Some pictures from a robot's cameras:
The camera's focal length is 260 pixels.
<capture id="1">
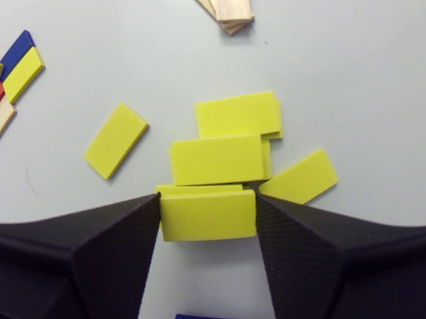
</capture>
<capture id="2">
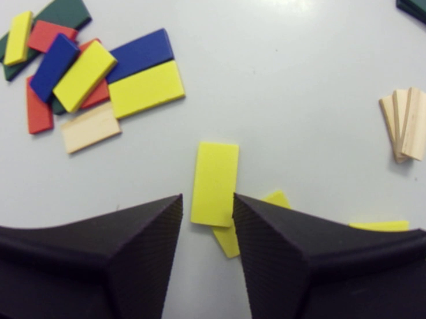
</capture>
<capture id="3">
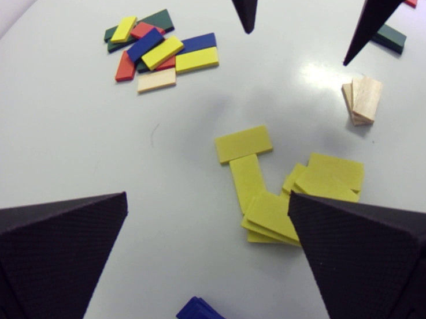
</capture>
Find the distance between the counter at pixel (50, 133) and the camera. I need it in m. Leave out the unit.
0.259
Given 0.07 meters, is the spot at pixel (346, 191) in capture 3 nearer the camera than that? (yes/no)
No
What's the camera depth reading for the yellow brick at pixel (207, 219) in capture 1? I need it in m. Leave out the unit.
0.142
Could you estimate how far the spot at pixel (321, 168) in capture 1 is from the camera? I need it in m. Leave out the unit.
0.134
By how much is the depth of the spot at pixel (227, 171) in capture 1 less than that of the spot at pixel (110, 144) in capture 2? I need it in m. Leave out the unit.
0.024
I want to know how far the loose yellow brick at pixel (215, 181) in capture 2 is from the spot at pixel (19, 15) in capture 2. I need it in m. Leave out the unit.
0.194
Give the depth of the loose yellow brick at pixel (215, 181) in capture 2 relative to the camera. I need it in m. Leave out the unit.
0.134
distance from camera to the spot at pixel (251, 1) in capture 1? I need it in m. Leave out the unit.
0.136
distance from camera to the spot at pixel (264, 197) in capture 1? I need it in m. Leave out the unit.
0.132
